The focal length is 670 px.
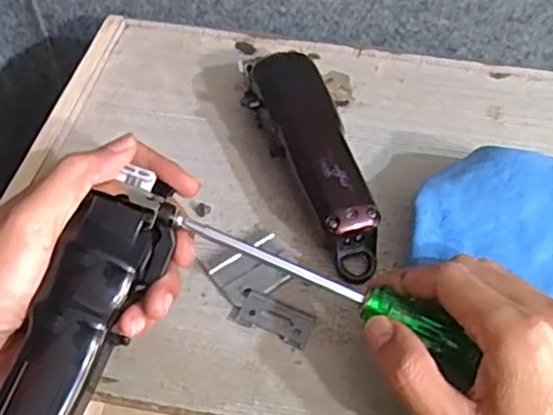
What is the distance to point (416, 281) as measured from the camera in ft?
1.068

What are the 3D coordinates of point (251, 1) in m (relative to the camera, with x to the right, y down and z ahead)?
(-0.020, -0.167, 0.544)

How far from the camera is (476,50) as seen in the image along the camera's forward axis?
0.539 metres

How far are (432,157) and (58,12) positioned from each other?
355 millimetres

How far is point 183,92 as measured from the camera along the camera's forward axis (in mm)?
488

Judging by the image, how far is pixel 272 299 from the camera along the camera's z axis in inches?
14.89

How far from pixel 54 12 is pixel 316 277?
365 mm

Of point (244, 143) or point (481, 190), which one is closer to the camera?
point (481, 190)

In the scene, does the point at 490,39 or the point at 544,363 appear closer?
the point at 544,363

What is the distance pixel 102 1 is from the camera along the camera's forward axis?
0.573 metres

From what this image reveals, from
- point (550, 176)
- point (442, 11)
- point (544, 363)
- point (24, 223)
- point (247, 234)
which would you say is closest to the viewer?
point (544, 363)

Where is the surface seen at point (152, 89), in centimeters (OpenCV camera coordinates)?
(-9.0, -8.6, 48.9)

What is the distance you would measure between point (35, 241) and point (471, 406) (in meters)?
0.208

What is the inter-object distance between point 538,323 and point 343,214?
0.422 ft

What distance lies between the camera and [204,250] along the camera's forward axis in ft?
1.313

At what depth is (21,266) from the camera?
1.008 ft

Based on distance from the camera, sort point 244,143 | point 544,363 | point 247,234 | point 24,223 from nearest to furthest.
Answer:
point 544,363, point 24,223, point 247,234, point 244,143

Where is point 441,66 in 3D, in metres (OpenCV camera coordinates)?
(0.125, -0.106, 0.505)

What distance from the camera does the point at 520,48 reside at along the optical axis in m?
0.531

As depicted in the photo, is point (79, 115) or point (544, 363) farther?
point (79, 115)

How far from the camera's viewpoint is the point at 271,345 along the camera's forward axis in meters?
0.362

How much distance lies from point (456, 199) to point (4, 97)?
1.536 feet
